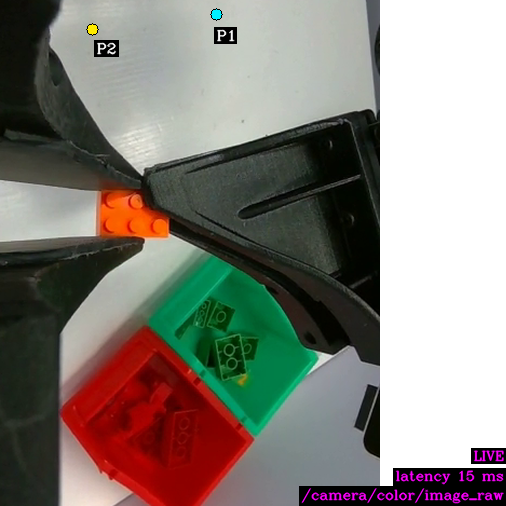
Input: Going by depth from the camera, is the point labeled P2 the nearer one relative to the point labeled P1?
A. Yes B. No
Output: A
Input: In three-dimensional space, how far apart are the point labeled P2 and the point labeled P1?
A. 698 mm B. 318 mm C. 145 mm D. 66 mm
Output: C
